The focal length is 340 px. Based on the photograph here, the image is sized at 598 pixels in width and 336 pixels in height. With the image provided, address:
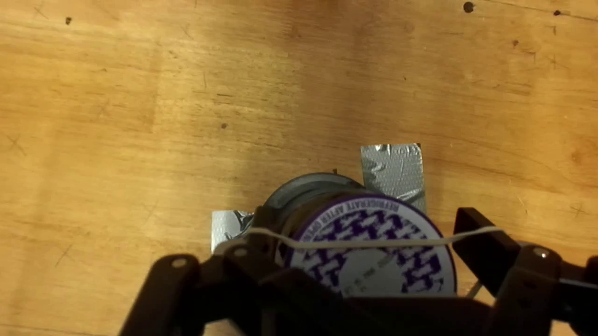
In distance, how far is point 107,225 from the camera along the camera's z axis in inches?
9.89

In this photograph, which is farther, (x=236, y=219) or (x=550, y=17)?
(x=550, y=17)

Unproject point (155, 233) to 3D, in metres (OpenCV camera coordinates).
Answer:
(-0.107, 0.047, 0.253)

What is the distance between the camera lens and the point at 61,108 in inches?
10.04

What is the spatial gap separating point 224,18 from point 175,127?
9.2 centimetres

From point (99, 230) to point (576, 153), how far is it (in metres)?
0.373

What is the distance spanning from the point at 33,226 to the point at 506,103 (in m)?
0.371

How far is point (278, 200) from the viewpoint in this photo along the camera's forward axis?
243 mm

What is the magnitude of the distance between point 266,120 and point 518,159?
20.2cm

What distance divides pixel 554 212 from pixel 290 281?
0.895 ft

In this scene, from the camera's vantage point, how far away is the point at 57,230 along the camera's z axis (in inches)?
9.80

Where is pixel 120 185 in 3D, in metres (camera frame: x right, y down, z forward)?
(-0.133, 0.011, 0.254)

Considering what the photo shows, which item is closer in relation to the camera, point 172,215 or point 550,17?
point 172,215

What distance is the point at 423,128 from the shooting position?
0.883 feet

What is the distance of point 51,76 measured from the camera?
256 mm

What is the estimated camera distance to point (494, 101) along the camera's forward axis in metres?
0.273

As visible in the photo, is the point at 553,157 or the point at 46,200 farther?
the point at 553,157

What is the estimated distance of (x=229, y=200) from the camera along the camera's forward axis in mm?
257

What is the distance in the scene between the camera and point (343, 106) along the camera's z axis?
266 mm

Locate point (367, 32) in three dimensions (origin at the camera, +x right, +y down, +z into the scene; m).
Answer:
(0.053, -0.109, 0.270)

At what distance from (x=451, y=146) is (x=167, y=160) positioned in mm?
219
